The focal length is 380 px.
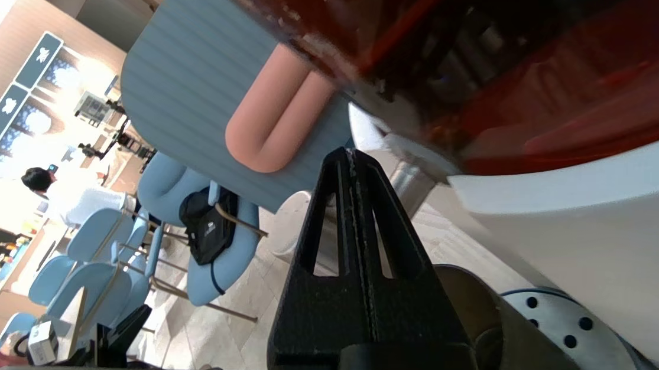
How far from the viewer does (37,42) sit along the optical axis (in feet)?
14.48

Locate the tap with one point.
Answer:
(409, 180)

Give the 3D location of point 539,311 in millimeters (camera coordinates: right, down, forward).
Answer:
(147, 88, 272)

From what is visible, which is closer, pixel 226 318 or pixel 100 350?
pixel 100 350

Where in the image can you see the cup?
[530,343]

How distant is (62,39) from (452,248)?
5722 mm

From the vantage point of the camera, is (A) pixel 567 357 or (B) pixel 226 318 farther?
(B) pixel 226 318

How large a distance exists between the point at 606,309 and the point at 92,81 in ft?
18.97

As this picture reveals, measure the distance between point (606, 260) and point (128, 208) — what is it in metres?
3.64

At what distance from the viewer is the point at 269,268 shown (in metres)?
2.13

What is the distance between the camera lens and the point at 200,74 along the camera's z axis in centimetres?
106.5

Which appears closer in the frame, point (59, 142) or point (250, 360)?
point (250, 360)

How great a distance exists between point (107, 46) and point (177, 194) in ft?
13.58

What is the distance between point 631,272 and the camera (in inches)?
4.86

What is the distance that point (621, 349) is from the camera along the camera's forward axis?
218 millimetres

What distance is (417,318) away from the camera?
0.242 feet

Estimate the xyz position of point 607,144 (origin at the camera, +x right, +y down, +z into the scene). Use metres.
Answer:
(0.067, -0.010, 0.093)

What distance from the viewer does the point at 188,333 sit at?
2.56 meters

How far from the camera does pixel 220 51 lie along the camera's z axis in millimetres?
1079
